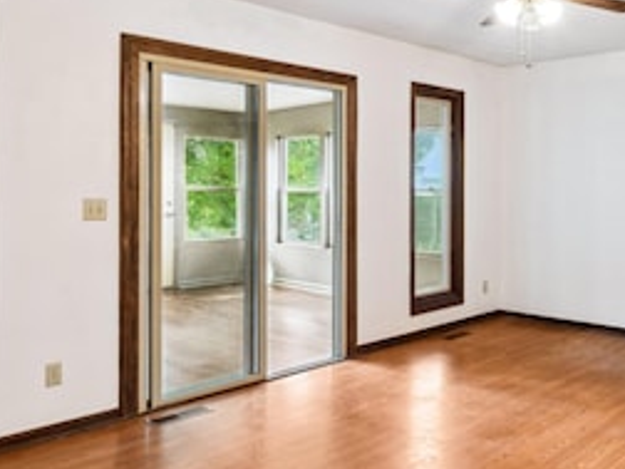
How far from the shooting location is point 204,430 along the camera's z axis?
13.6 feet

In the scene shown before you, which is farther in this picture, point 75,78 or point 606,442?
point 75,78

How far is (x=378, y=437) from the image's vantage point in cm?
380

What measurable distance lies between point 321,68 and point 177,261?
1.96m

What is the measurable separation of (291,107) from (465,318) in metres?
3.10

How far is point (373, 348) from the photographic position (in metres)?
5.74

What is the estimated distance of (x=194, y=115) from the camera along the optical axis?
508 cm

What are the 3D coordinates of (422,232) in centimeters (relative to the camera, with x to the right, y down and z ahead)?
(111, -3, 638)

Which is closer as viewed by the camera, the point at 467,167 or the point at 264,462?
the point at 264,462

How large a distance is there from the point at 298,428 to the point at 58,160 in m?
2.04

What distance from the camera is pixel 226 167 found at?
16.8 ft

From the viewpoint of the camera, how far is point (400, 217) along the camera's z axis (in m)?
5.90

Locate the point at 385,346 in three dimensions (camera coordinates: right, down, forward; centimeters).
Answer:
(69, 96, 584)

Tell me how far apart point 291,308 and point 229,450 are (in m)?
3.71

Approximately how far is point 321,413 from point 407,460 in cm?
92

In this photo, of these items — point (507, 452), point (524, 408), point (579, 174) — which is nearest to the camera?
point (507, 452)

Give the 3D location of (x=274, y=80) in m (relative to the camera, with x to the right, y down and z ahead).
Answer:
(-0.23, -1.14, 4.97)

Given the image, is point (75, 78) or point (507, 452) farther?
point (75, 78)

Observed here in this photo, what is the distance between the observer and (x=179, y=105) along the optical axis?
4.98m

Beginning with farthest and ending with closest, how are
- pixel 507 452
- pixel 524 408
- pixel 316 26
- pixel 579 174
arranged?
1. pixel 579 174
2. pixel 316 26
3. pixel 524 408
4. pixel 507 452

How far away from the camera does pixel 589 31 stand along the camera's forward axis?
16.2 ft

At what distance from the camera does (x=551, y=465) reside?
324 centimetres

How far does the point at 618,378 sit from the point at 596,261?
1731 millimetres
